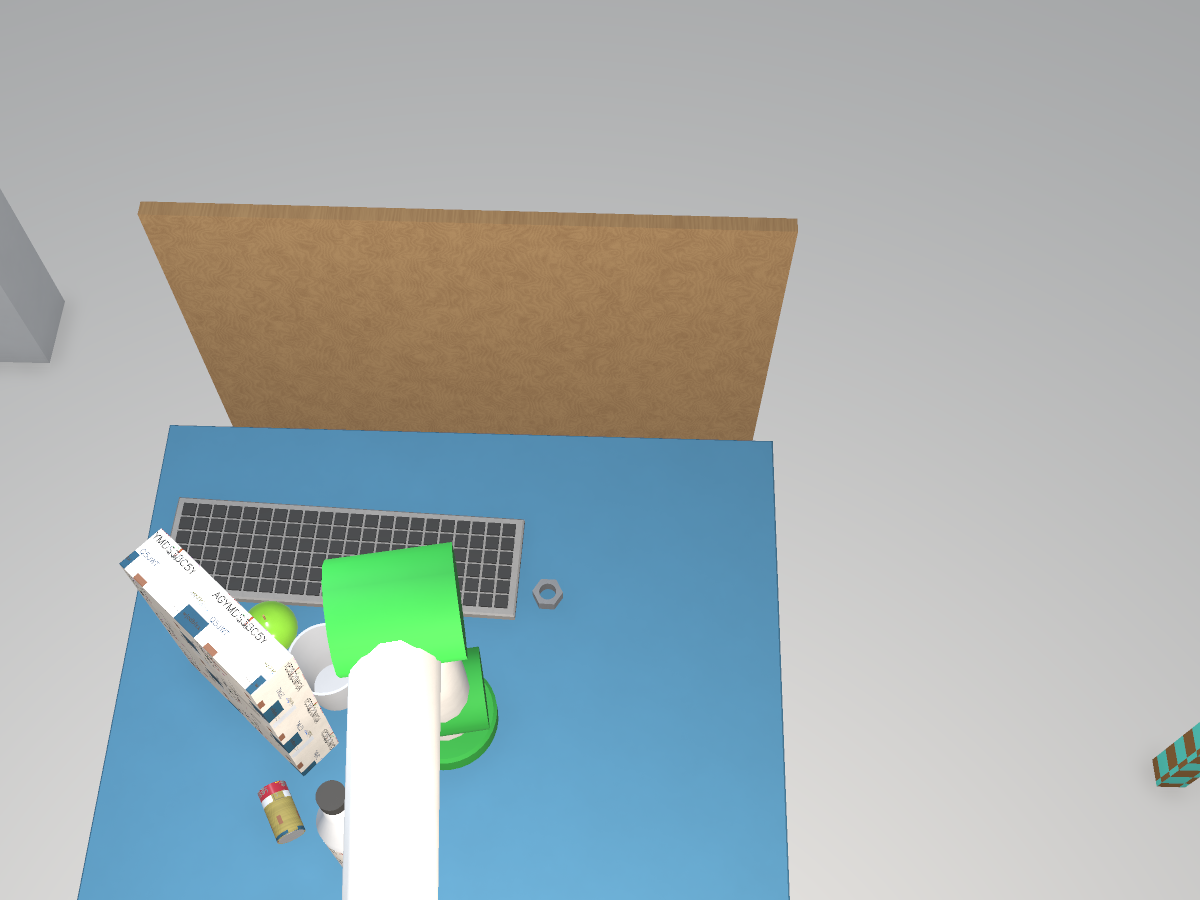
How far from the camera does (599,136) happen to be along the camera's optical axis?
2993 mm

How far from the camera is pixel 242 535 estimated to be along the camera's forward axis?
1734 mm

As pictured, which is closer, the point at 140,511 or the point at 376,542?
the point at 376,542

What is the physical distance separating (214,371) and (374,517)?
0.44 m

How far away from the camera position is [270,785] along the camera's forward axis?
1572 mm

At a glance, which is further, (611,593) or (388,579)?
(611,593)

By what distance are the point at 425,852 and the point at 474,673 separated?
1.632 feet

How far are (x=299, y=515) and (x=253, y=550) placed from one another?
0.230 ft

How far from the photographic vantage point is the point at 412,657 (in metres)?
1.06

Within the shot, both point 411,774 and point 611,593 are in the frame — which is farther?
point 611,593

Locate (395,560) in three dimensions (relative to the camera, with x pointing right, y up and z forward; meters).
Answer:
(-0.156, -0.084, 1.074)

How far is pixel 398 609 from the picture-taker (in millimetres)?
1051

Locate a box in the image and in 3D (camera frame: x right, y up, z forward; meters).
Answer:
(232,650), at (-0.358, -0.195, 1.374)

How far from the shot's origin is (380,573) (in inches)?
41.82

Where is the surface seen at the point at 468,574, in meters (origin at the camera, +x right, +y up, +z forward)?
(-0.160, -0.151, 1.712)

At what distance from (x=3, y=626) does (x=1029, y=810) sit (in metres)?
1.78

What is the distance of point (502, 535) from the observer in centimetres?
173.9

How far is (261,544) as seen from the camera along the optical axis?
172.9 cm

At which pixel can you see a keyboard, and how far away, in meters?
[308, 535], 1.735 meters
